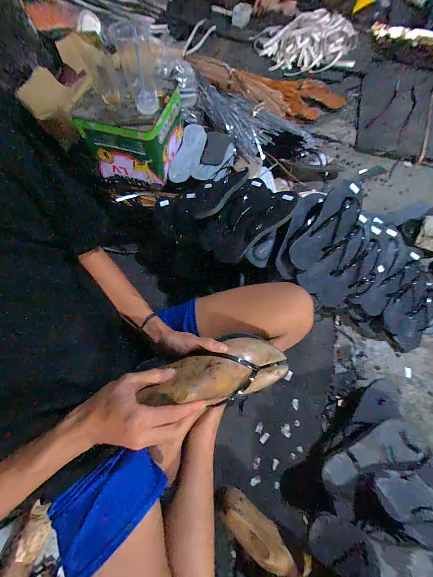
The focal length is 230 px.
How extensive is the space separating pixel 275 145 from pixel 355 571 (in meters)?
1.140

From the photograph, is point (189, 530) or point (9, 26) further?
point (9, 26)

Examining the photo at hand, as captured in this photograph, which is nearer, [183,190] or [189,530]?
[189,530]

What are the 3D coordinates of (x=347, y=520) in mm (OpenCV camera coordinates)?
(237, 422, 421)

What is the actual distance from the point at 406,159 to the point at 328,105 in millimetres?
409

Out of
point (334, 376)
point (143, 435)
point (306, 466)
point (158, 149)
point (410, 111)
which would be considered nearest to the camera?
point (143, 435)

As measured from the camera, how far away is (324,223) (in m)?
0.525

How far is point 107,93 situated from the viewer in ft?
2.096

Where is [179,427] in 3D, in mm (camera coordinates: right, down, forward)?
(-46, 174, 292)

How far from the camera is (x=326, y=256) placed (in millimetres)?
535

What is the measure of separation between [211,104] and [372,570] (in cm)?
127.1

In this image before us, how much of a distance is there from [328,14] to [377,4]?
0.418 meters

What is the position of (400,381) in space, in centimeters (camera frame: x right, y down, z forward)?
(46.3, 23.4, 58.2)

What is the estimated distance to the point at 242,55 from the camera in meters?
1.196

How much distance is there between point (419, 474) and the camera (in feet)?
1.457

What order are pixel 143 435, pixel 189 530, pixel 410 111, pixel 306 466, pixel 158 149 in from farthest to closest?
pixel 410 111, pixel 158 149, pixel 306 466, pixel 189 530, pixel 143 435

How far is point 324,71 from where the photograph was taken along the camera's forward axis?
102.7cm

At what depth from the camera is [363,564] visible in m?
0.380

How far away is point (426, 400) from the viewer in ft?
1.842

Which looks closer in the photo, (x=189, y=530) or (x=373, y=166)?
(x=189, y=530)

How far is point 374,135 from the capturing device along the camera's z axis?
1.050 metres

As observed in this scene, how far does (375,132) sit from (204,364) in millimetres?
1302

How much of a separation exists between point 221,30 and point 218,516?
1970 millimetres
